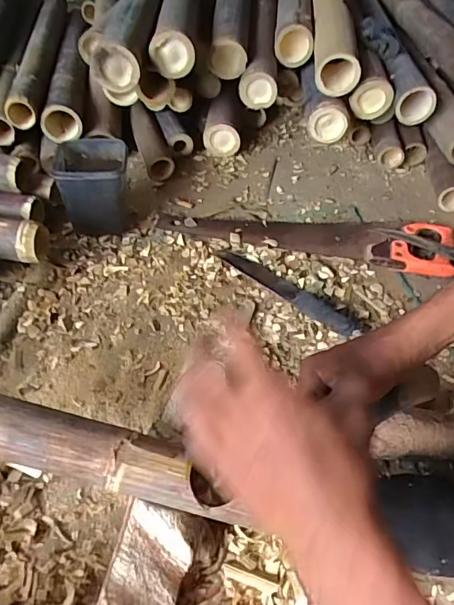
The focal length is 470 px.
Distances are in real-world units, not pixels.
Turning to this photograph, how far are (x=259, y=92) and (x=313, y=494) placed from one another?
0.78m

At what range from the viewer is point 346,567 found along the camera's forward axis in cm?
24.9

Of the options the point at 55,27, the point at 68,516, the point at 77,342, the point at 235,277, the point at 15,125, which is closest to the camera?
the point at 68,516

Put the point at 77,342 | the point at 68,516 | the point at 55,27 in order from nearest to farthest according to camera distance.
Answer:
1. the point at 68,516
2. the point at 77,342
3. the point at 55,27

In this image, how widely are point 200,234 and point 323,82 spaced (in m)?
0.34

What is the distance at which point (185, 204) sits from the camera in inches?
33.58

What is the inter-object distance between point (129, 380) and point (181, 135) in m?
0.52

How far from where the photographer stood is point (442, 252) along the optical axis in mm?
760

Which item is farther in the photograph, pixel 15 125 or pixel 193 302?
pixel 15 125

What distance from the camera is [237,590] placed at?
1.557 feet

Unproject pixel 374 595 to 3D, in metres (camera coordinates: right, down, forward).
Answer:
(0.075, 0.148, 0.240)

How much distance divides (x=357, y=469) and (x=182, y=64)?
71.3cm

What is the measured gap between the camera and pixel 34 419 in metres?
0.46

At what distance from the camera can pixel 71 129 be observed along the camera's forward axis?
867 mm

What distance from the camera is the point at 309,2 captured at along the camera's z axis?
0.91 metres

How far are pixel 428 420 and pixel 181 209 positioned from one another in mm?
525

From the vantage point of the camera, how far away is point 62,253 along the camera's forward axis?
2.475 feet

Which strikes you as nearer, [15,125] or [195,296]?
[195,296]

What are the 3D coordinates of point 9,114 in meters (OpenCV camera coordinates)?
(-0.377, -0.325, 0.821)

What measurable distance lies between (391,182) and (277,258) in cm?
33.6

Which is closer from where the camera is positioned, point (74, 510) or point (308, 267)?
point (74, 510)

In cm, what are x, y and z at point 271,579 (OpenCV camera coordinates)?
(4.6, 28.0, 48.3)

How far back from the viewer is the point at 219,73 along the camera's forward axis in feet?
2.88
